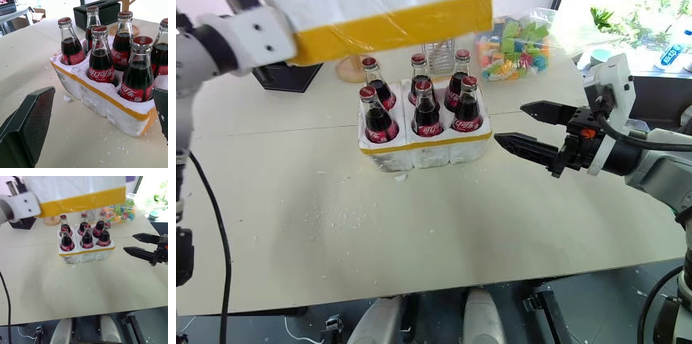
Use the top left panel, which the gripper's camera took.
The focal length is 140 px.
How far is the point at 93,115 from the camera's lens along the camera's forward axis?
1.043ft

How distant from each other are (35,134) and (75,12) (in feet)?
2.27

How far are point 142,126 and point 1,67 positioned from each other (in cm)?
54.3

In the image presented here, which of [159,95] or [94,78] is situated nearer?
[159,95]

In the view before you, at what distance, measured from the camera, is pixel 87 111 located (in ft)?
1.08

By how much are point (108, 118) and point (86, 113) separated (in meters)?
0.07

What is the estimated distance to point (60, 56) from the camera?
1.090 ft

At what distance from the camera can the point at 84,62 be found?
29.3 centimetres

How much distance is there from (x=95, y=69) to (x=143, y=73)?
0.272 feet

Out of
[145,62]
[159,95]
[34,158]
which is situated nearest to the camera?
[34,158]

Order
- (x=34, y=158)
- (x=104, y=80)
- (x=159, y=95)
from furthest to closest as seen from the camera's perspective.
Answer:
(x=104, y=80) > (x=159, y=95) > (x=34, y=158)

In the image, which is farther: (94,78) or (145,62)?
(94,78)

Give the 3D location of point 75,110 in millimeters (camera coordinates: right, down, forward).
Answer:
(-20, 64, 336)

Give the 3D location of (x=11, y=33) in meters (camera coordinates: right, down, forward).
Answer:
(-0.411, -0.289, 0.778)

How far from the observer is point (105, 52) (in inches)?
9.08

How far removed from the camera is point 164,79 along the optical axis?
0.23m

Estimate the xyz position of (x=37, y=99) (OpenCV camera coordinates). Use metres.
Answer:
(-0.025, 0.008, 0.074)

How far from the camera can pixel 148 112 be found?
191 mm

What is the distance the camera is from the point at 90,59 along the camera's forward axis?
0.816 ft

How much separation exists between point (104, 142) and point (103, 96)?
0.10m

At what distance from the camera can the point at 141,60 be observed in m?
0.19

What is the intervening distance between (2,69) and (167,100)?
576mm

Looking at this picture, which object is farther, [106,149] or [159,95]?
[106,149]
